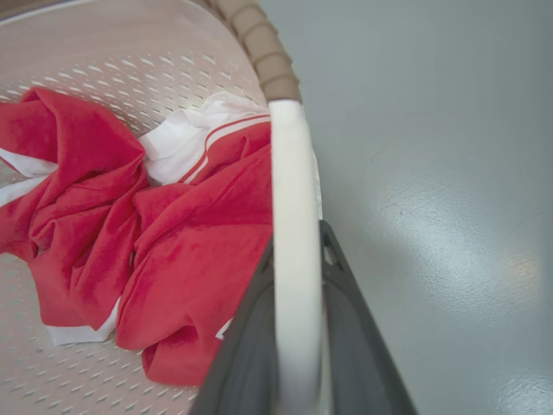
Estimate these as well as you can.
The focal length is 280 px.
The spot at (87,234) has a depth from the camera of 19.2 centimetres.
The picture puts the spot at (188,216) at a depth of 17.6 centimetres.
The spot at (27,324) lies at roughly 21.7 centimetres from the camera.
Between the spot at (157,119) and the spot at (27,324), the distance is 18.5 centimetres.
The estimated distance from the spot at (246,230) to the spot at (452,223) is 16.3 centimetres.
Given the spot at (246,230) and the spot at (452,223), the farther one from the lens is the spot at (452,223).
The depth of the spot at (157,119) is 20.3 centimetres.
